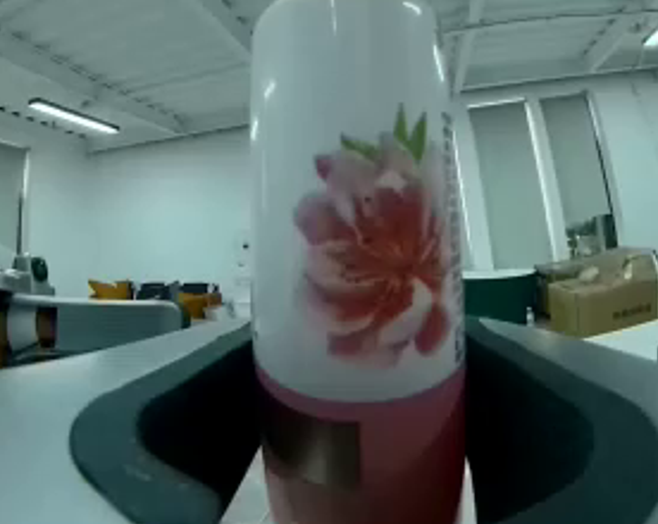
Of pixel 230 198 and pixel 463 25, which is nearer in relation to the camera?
pixel 463 25

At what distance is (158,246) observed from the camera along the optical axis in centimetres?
502.6

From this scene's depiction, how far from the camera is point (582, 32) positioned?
2.69 meters

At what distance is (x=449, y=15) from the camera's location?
2484 mm

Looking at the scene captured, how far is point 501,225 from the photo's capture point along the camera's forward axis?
4156mm

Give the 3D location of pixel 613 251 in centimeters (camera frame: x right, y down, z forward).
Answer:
(260.0, 6.8, 282.7)

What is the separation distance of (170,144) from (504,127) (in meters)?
4.64

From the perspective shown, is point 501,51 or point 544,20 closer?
point 544,20

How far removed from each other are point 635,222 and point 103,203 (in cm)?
743.4

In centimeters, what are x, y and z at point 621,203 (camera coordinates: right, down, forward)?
(355.2, -47.9, 360.9)

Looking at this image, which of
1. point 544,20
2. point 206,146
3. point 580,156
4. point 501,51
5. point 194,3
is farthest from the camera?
point 206,146

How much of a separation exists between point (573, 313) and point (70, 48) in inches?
193.69

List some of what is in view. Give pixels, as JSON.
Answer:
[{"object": "pink-and-white LUX bottle", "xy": [351, 246]}]

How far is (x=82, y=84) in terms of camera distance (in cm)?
308.2

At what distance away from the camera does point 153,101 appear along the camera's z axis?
3.91m

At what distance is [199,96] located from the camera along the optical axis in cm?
388.7

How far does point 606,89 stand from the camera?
11.244 feet

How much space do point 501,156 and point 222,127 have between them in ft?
12.12
